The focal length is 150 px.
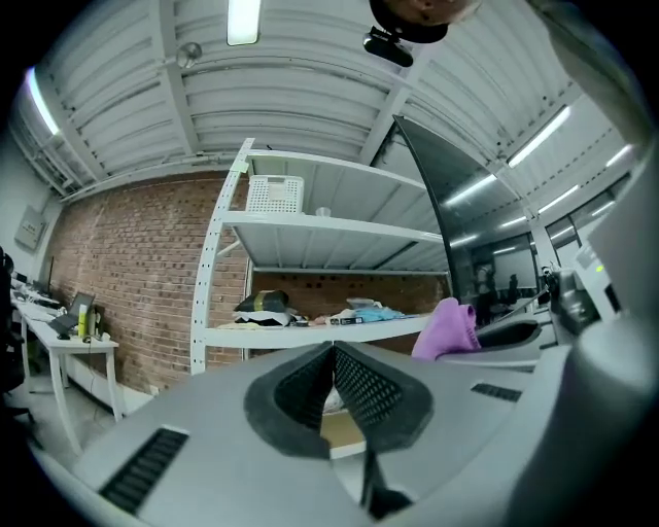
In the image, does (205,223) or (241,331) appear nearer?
(241,331)

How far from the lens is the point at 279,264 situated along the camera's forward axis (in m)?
0.992

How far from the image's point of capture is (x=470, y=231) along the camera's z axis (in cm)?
29.6

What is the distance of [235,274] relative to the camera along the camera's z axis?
1044mm

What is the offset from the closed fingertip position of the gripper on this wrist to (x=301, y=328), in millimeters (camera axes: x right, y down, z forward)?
(-105, 160, 393)

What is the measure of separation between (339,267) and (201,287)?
0.908m

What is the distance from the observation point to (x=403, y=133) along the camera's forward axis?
0.362 metres

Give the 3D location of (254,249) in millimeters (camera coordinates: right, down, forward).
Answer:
(-407, -89, 794)

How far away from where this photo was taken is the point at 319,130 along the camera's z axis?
134.4 centimetres

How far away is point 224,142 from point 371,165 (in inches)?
68.34

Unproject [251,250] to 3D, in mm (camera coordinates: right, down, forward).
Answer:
(-432, -85, 808)

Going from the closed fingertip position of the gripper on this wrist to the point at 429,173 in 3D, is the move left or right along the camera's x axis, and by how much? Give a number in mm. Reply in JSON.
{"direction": "right", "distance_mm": 245}

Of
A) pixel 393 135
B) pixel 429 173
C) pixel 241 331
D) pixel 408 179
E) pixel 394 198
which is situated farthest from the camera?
pixel 393 135

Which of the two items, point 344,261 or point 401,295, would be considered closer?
point 344,261

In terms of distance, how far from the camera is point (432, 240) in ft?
2.402

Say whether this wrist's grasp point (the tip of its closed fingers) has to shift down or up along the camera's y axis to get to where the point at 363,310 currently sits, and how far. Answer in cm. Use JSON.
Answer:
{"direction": "down", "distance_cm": 17.1}

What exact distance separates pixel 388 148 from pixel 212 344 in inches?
76.55

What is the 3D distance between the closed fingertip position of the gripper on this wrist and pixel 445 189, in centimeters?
42.7

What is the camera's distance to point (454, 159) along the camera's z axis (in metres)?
0.401

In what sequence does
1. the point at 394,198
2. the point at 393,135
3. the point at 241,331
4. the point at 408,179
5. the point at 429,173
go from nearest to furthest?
the point at 429,173 < the point at 241,331 < the point at 408,179 < the point at 394,198 < the point at 393,135

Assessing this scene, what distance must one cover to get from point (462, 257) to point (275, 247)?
76.6 centimetres

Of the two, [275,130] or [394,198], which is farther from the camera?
[275,130]

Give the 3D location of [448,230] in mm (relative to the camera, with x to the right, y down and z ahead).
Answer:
(252, -77, 281)

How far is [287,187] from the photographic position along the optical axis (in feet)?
2.011

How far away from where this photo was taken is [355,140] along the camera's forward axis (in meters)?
1.464

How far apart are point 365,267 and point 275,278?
69.2 cm

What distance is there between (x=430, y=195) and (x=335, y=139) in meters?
1.705
